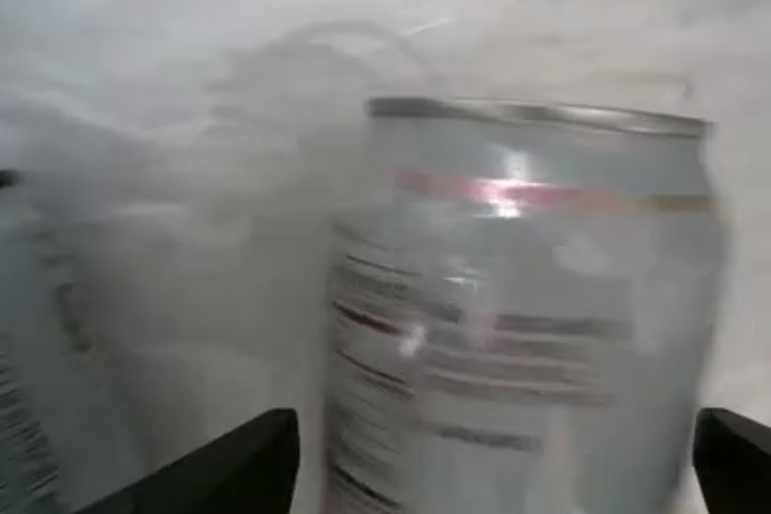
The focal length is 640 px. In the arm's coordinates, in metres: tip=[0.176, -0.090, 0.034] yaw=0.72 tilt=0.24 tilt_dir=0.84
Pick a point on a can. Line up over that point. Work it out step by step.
Can: at (529, 270)
Where the gripper would land: (490, 435)
Offset right in the image ≈ -0.001 m
Offset up in the image ≈ 0.033 m
Image right, in the arm's axes = (cos(yaw), sin(yaw)) = (cos(0.72), sin(0.72)) = (0.752, 0.659)
Image up, in the arm's axes = (-sin(yaw), cos(yaw)) = (-0.659, 0.752)
Move = offset right * image right + offset up * image up = -0.001 * (0.752, 0.659) + 0.033 * (-0.659, 0.752) = (-0.022, 0.024) m
Goal = tip + move = (0.176, -0.090) + (-0.022, 0.024) = (0.154, -0.066) m
Distance to move = sqrt((-0.022)^2 + 0.024^2) = 0.033 m
Already lined up (within 0.02 m)? 0.033 >= 0.02, so no
